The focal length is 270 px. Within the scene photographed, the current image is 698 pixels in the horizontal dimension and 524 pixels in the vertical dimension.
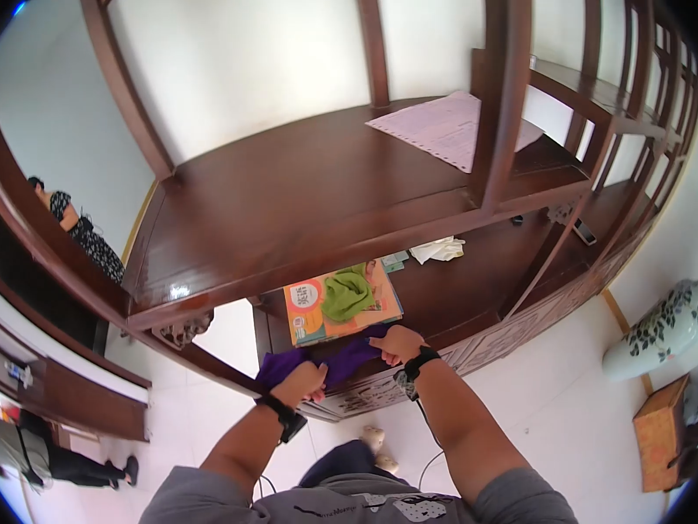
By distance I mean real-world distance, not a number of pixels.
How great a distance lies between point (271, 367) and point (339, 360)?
0.496ft

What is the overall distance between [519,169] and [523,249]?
2.045 feet

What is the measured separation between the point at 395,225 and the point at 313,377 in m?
0.384

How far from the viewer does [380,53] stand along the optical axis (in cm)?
31.4

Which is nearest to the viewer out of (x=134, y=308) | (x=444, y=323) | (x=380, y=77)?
(x=134, y=308)

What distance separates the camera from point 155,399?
53.77 inches

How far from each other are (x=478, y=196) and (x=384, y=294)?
0.442m

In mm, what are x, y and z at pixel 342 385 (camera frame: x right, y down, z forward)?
(-13, 267, 539)

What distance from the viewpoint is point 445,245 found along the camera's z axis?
26.86 inches

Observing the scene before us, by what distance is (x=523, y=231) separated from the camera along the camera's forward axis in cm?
74.4

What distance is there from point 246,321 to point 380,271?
1.232 feet

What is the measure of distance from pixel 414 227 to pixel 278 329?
519 mm

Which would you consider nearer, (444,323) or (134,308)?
(134,308)

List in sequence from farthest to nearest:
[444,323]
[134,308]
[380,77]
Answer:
1. [444,323]
2. [380,77]
3. [134,308]

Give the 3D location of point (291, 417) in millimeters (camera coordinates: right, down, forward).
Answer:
(-101, 277, 413)

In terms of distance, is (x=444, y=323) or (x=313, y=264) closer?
(x=313, y=264)

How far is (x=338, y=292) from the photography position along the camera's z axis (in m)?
0.635

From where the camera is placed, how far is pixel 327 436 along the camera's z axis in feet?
3.948

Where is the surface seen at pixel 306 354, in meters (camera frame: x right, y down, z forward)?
(-0.095, 0.210, 0.580)

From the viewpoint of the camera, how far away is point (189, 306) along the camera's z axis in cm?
20.8

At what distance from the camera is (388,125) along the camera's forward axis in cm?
33.1

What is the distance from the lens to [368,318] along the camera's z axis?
605 millimetres
